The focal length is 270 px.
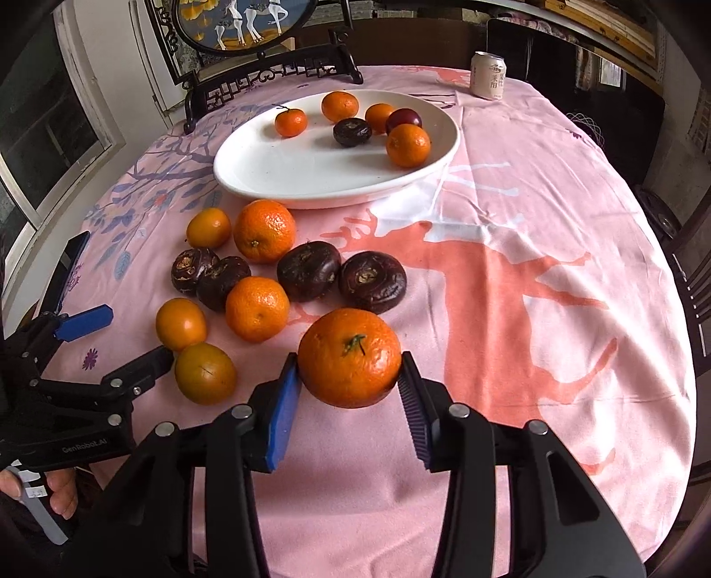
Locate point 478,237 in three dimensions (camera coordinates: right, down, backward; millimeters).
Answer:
(93, -39, -183)

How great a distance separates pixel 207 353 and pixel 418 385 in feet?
0.362

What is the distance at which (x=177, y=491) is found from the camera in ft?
0.140

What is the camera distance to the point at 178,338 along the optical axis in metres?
0.145

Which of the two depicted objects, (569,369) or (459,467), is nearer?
(459,467)

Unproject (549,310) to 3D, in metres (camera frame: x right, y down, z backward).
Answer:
(0.129, 0.013, -0.145)

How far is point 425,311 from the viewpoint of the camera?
16.0cm

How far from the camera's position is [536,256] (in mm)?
163

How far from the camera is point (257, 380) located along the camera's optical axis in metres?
0.148

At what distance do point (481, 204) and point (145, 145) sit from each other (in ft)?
5.157

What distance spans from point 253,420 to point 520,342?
0.146 metres

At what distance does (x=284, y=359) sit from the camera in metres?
0.154

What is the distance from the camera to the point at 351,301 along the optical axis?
0.510 feet

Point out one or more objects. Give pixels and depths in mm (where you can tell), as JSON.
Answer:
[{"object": "pink printed cloth", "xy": [532, 221], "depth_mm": 187}, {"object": "stand", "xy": [261, 53]}, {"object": "drink can", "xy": [489, 74], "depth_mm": 314}, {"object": "large tangerine", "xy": [347, 358], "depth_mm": 99}]

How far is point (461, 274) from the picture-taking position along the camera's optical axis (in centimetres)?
17.0

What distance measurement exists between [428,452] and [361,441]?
70 mm

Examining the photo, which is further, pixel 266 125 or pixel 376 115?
pixel 266 125

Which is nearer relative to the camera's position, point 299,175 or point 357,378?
point 357,378
